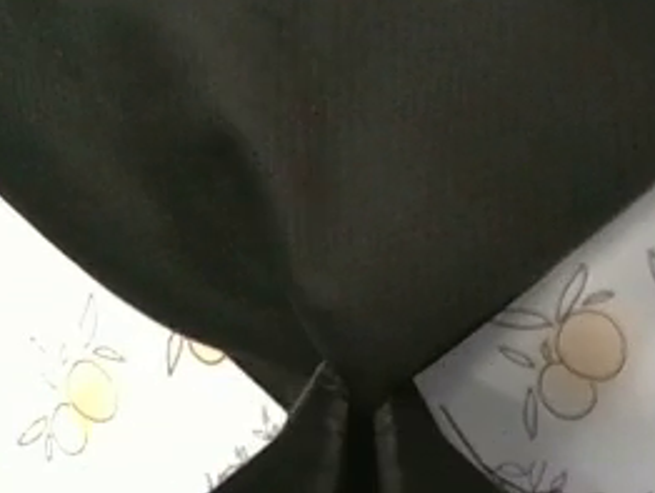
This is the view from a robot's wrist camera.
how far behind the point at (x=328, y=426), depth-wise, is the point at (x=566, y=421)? About 2.4cm.
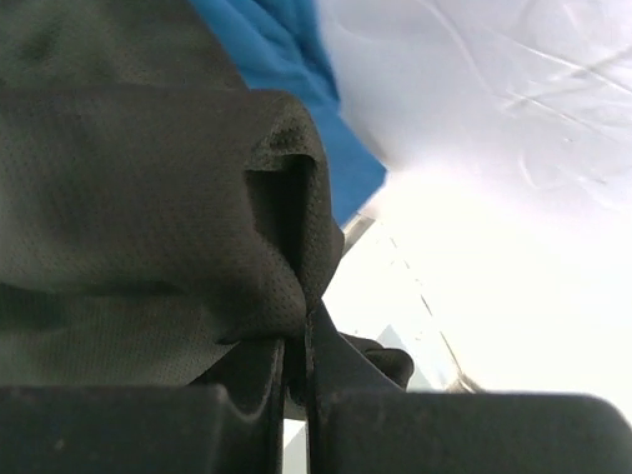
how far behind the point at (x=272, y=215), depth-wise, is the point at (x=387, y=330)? About 30.4cm.
